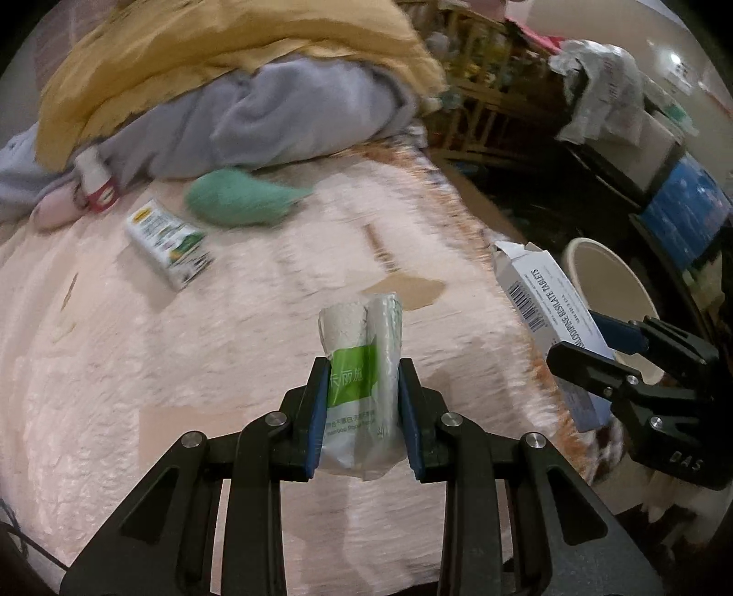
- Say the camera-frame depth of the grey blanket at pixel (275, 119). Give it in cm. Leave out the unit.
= 24.3
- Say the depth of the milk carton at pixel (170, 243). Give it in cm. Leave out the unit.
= 21.1
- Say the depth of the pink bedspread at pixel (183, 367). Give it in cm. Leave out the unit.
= 18.6
